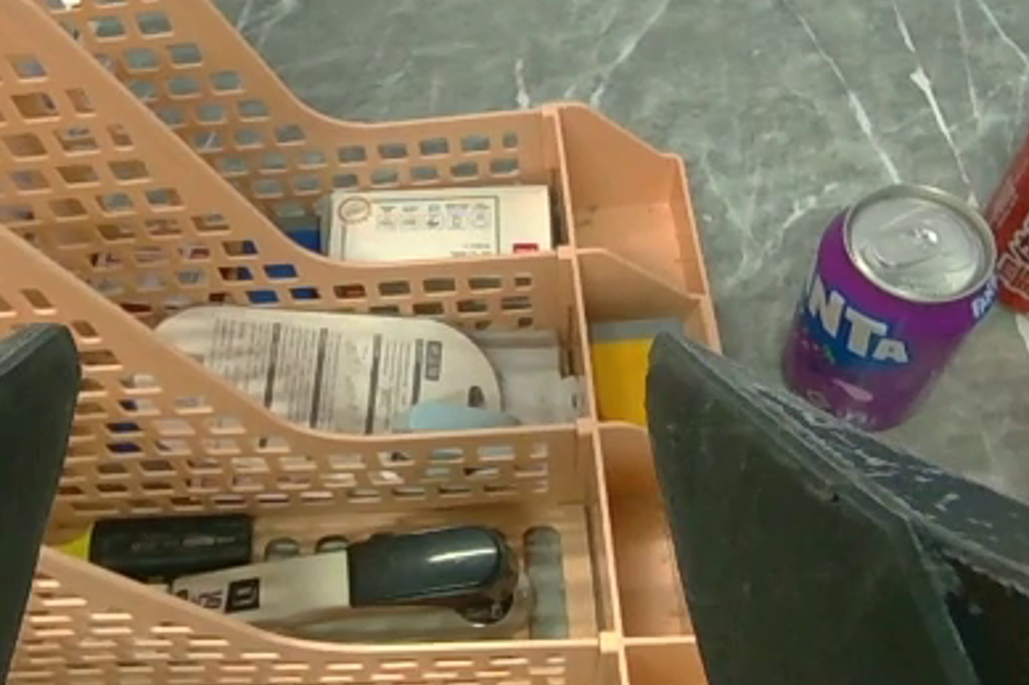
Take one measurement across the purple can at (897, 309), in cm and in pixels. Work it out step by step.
Physical size ≈ 6.1 cm
Edges: (816, 261), (959, 346)
Size in pixels = √((959 − 816)² + (346 − 261)²) = 166 px
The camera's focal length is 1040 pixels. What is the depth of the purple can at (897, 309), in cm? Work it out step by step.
Depth = focal length × physical size ÷ size in pixels = 1040 × 6.1 ÷ 166 = 38.2 cm
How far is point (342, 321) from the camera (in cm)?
48.7
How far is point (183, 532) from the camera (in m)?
0.47
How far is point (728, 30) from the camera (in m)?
0.62
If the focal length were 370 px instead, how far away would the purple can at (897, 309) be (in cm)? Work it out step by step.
Depth = focal length × physical size ÷ size in pixels = 370 × 6.1 ÷ 166 = 13.6 cm
